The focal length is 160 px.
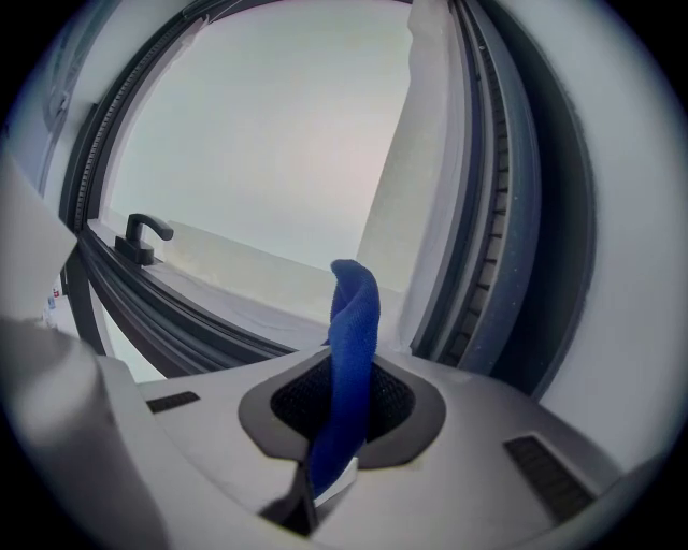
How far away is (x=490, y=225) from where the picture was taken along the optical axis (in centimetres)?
7.8

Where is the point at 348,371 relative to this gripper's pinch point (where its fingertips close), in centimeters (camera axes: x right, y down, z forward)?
(0.9, 0.3, -2.5)

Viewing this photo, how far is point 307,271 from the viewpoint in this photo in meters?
0.151

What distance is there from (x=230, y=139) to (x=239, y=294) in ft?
0.607

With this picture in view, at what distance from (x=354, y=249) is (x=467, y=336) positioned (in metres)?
0.109

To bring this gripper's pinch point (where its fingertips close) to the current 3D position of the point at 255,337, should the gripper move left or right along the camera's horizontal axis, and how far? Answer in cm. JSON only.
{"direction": "left", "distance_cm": 6.2}

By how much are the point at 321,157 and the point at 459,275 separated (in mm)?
155

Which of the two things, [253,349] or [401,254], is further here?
[401,254]

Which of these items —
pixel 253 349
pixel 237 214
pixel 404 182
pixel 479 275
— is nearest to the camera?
pixel 479 275

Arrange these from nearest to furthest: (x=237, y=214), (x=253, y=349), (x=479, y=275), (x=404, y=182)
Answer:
(x=479, y=275) < (x=253, y=349) < (x=404, y=182) < (x=237, y=214)

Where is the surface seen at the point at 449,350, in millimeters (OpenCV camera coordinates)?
(66, 51, 85)

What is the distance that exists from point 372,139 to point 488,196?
11.2 centimetres

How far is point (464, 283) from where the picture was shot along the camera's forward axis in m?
0.089

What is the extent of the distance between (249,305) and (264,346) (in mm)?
59

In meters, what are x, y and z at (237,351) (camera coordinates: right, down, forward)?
(-0.080, 0.061, 0.100)

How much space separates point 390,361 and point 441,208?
117 mm

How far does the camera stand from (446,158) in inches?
4.26

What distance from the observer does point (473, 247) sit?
0.088 metres

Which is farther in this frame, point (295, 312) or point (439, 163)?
point (295, 312)

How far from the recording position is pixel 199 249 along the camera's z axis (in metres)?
0.154

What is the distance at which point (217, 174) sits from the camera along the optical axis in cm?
14.2

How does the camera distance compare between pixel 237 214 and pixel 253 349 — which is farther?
pixel 237 214

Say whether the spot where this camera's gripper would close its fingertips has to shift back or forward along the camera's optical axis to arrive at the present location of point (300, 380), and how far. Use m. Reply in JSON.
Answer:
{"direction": "back", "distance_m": 0.039}

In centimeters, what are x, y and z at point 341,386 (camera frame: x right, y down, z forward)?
(-0.2, 6.4, 7.8)

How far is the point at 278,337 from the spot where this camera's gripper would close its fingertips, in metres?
0.049

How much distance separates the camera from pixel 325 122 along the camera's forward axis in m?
0.130

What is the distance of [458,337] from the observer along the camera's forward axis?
8.3cm
